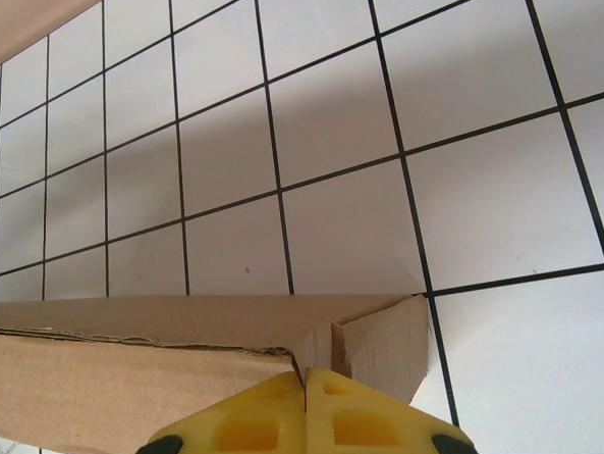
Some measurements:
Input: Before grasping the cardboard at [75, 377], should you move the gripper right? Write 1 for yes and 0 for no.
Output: 0
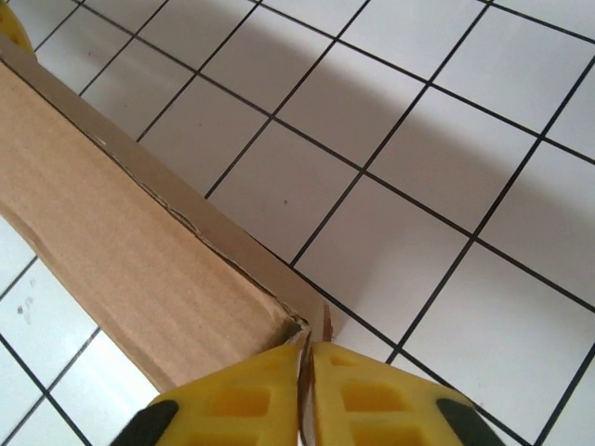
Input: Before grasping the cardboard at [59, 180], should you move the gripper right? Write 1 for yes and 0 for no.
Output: 0
